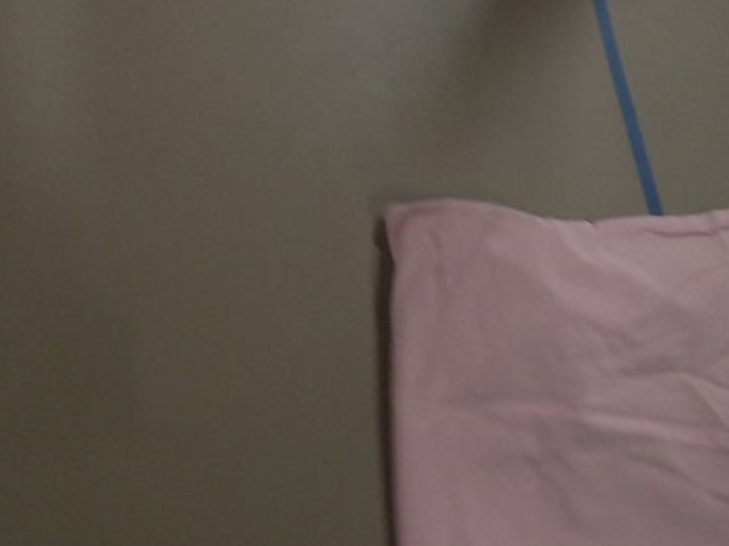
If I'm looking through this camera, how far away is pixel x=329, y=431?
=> It's roughly 12.3 inches from the lens.
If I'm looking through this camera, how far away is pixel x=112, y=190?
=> It's roughly 12.8 inches from the lens.
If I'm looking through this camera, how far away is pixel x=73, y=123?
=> It's roughly 13.0 inches from the lens.
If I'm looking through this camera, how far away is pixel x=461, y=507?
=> It's roughly 12.4 inches from the lens.
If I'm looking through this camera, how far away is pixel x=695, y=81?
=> It's roughly 17.5 inches from the lens.
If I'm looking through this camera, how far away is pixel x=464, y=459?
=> It's roughly 12.7 inches from the lens.
